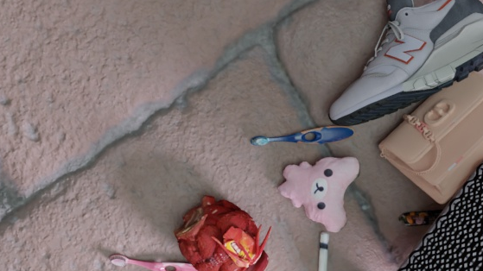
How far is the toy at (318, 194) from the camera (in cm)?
100.2
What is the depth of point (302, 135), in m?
0.992
